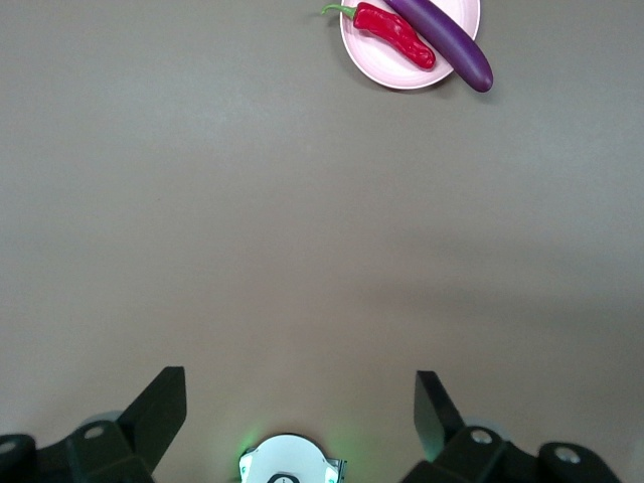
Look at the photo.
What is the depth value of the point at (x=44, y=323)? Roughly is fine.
28 inches
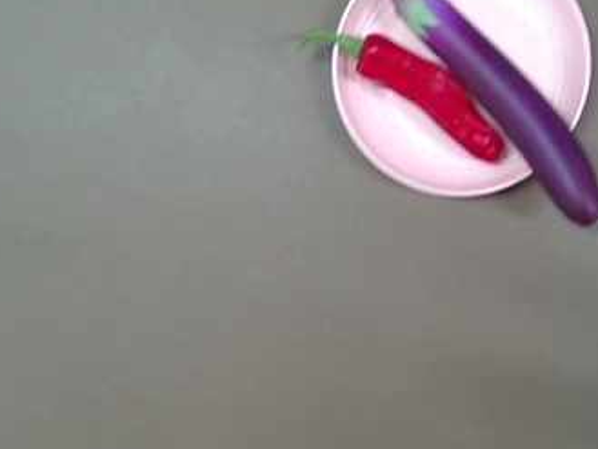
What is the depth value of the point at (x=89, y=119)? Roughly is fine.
24 inches
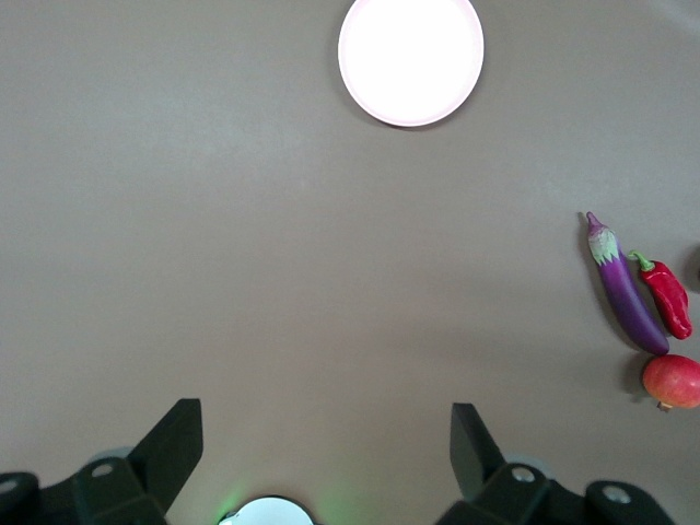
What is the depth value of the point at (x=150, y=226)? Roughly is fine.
25 inches
